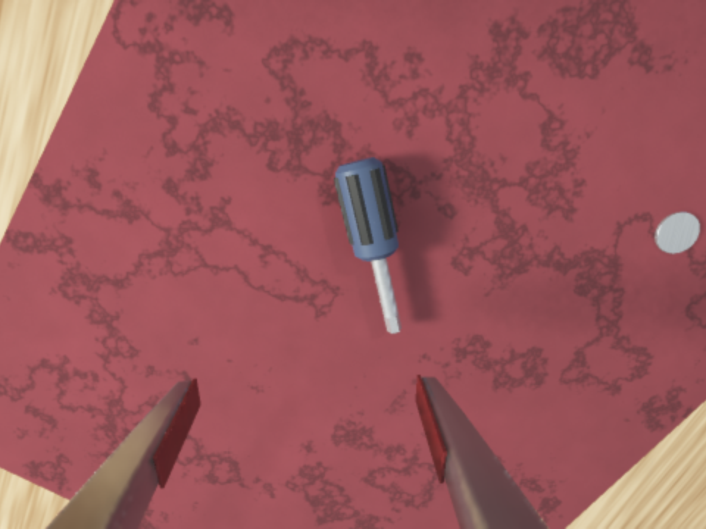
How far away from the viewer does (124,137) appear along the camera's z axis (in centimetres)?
20.1

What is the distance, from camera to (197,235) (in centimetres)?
21.8

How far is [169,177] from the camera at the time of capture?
0.681ft

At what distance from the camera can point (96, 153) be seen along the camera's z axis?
20.2 cm

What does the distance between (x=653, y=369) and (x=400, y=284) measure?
172 mm

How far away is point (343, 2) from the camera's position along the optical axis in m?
0.190

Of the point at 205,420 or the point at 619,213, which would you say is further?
the point at 205,420

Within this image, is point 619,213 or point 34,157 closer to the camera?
point 34,157

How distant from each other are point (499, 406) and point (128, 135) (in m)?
0.270

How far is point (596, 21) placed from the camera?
20.0cm

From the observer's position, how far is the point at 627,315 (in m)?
0.247

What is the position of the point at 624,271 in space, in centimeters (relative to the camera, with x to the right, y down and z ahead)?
(15.6, 0.4, 23.9)

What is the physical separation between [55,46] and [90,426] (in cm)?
22.2

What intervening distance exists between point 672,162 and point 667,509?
24.5 centimetres

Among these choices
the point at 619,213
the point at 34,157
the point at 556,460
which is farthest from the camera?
the point at 556,460

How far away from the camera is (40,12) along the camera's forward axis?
183 millimetres

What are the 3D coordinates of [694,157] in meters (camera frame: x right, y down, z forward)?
(0.182, -0.057, 0.223)
